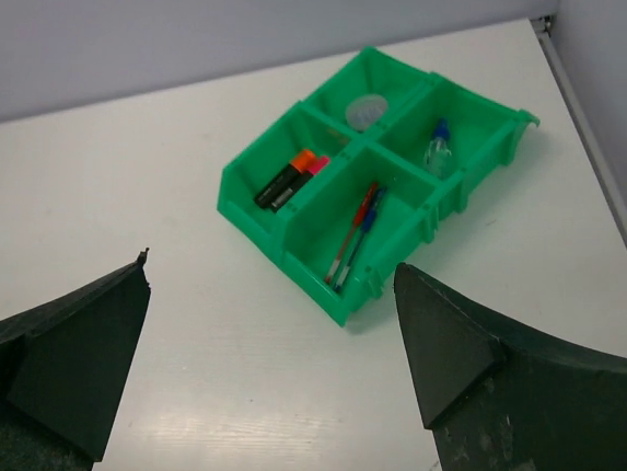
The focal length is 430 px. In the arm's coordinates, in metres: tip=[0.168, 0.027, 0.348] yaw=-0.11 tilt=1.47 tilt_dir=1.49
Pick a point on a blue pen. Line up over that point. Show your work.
Blue pen: at (368, 220)
Spot straight below the gripper: (382, 423)
Gap right in the image ≈ 0.009 m, ignoring height (the point only appears left of the landing spot because of the viewpoint)
Gap up in the image ≈ 0.224 m
Image right, in the arm's axes = (cos(yaw), sin(yaw)) = (cos(-0.11), sin(-0.11)) = (0.994, -0.110)
Image up, in the arm's axes = (-sin(yaw), cos(yaw)) = (0.110, 0.994)
Move = gap right × image right + gap up × image up = 0.009 × (0.994, -0.110) + 0.224 × (0.110, 0.994) = (0.034, 0.222) m
Goal = tip + move = (0.168, 0.027) + (0.034, 0.222) = (0.202, 0.249) m
Length of the move = √(0.034² + 0.222²) = 0.225 m
Lined up to begin with (within 0.02 m)? 0.225 ≥ 0.02, so no
